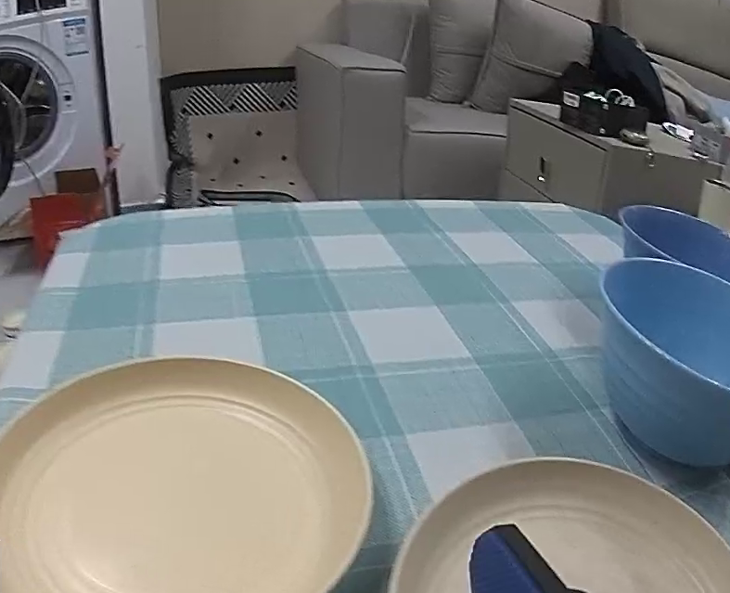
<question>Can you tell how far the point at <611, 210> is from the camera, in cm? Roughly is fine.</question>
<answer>109 centimeters</answer>
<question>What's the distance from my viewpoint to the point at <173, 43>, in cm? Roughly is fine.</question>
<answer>195 centimeters</answer>
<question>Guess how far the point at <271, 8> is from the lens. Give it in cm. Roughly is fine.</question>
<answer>198 centimeters</answer>
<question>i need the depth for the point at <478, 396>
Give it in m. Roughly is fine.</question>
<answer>0.37 meters</answer>
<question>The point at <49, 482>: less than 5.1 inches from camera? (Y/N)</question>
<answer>N</answer>
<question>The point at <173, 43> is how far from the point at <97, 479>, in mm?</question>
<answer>2083 millimeters</answer>
